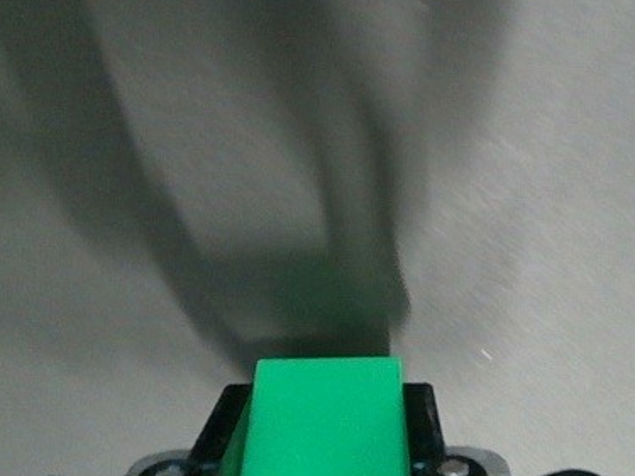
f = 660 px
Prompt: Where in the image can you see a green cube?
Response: (324, 454)

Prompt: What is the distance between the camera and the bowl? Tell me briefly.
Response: I can't find the bowl in this picture.

